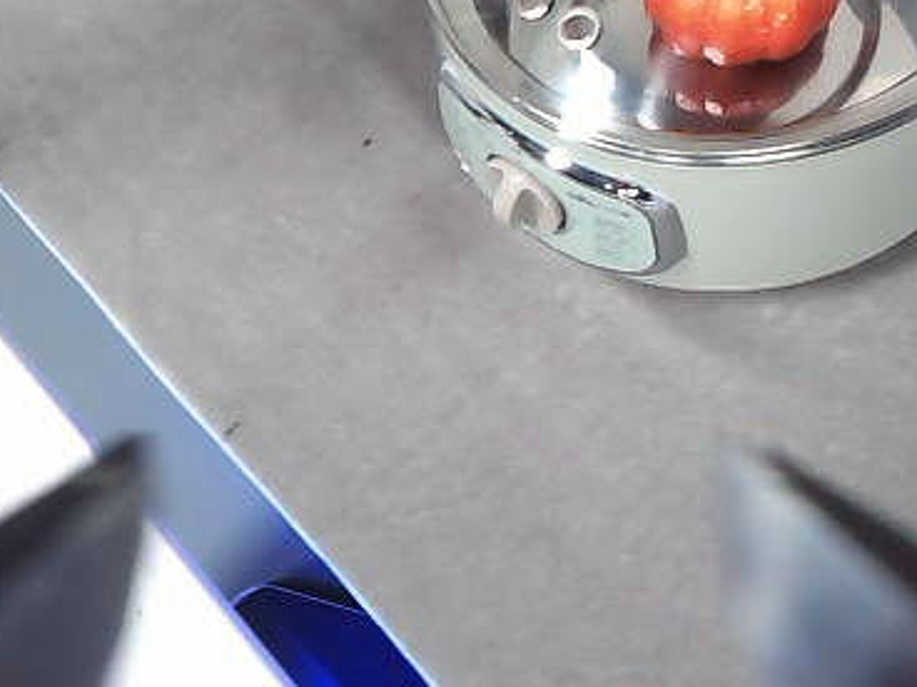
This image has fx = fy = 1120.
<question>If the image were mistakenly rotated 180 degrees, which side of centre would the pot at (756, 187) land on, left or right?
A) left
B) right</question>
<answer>A) left</answer>
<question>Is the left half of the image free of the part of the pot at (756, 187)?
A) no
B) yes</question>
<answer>B) yes</answer>
